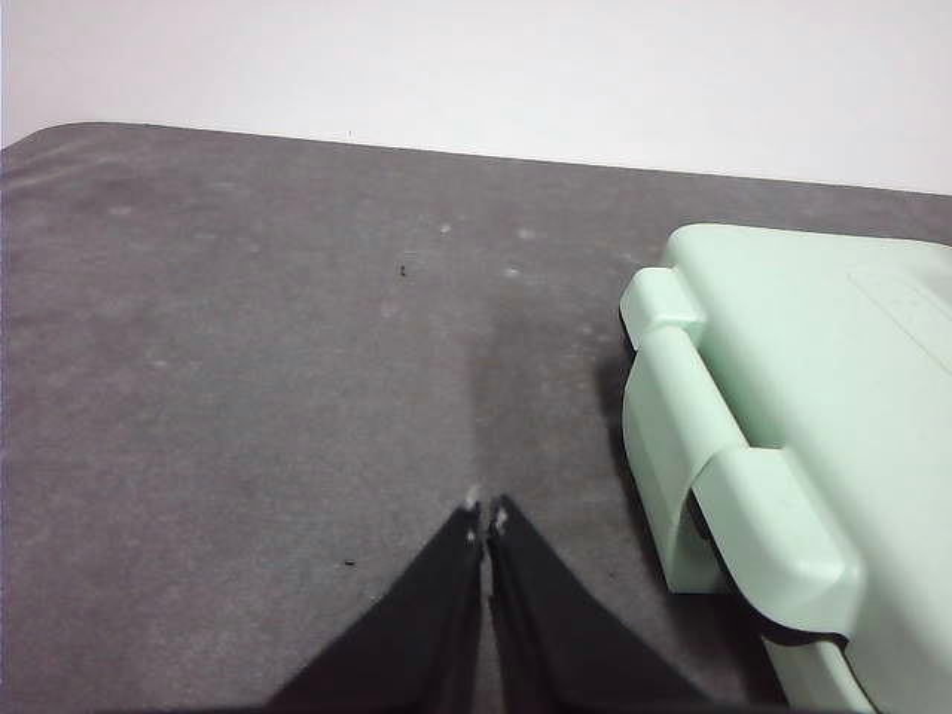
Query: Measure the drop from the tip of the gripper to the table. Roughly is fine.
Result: I'd estimate 0.11 m.
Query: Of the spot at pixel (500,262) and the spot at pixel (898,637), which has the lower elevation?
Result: It's the spot at pixel (500,262).
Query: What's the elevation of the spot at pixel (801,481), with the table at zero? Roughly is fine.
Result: It's 0.08 m up.
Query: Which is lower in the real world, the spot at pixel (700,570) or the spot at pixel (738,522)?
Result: The spot at pixel (700,570) is lower.
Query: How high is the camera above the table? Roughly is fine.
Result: The camera is at 0.21 m.
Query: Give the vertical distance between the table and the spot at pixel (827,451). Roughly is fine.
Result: It's 0.09 m up.
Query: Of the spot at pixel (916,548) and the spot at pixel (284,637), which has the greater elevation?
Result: The spot at pixel (916,548) is higher.
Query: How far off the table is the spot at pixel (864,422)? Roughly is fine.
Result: It's 0.09 m up.
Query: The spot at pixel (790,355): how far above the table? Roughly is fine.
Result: Its height is 0.09 m.
